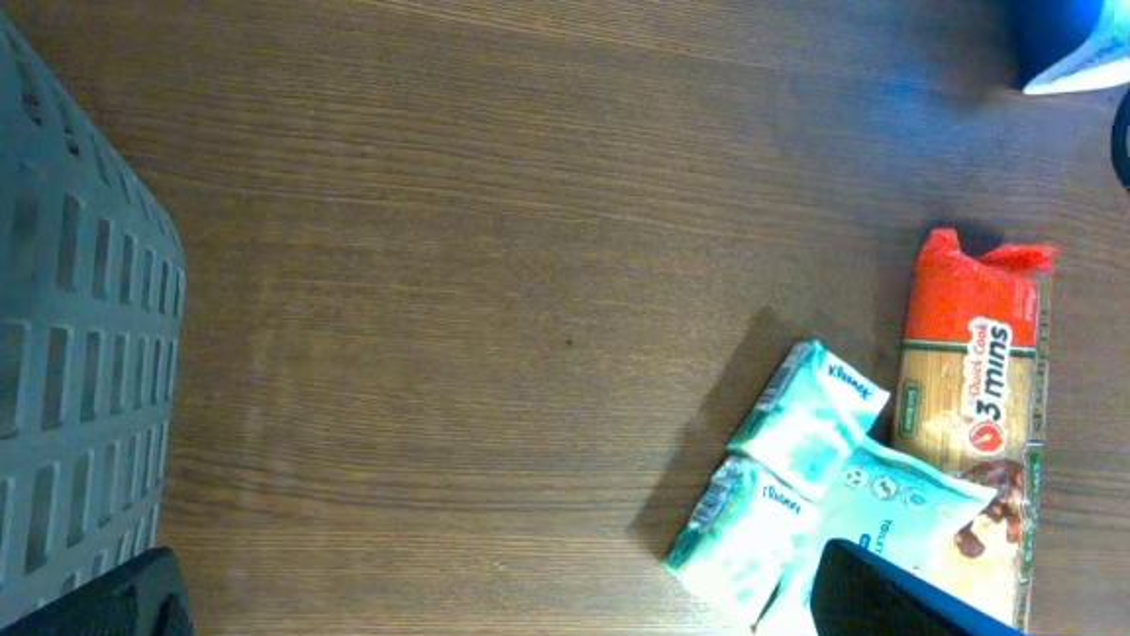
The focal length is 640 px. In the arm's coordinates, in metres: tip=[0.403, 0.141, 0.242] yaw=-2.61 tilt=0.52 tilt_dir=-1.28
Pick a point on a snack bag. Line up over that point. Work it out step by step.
Snack bag: pixel (970, 403)
Where the gripper would land: (440, 438)
Gap right in the image ≈ 0.302 m
Gap up in the image ≈ 0.021 m
Image right, in the arm's axes = (cos(yaw), sin(yaw)) = (cos(-2.61), sin(-2.61)) = (-0.862, -0.507)
Image up, in the arm's axes = (-sin(yaw), cos(yaw)) = (0.507, -0.862)
Move = gap right × image right + gap up × image up = 0.302 × (-0.862, -0.507) + 0.021 × (0.507, -0.862) = (-0.250, -0.171) m
New position = tip + move = (0.403, 0.141) + (-0.250, -0.171) = (0.153, -0.030) m
Length of the move = √((-0.250)² + (-0.171)²) = 0.303 m
Lined up before the move (within 0.02 m)? 0.303 ≥ 0.02, so no
